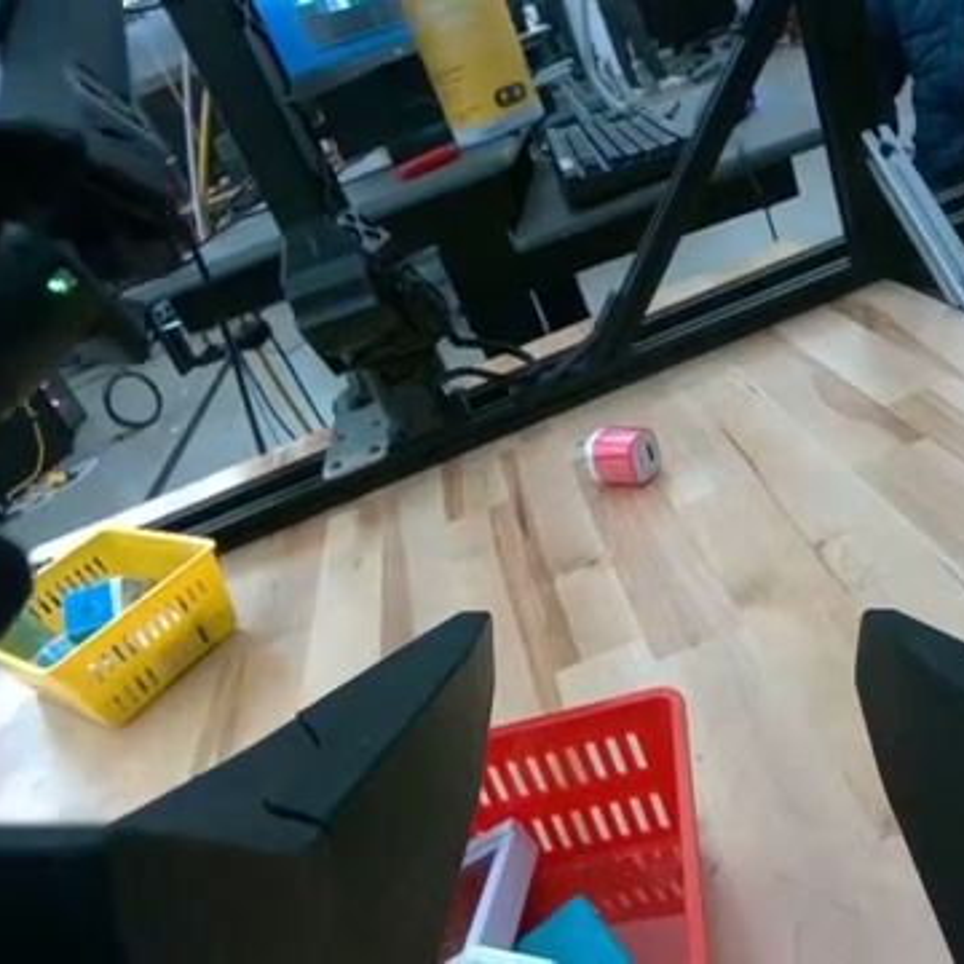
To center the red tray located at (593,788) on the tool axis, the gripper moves 14 mm to the left and 137 mm down.
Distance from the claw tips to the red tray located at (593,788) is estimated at 198 mm.
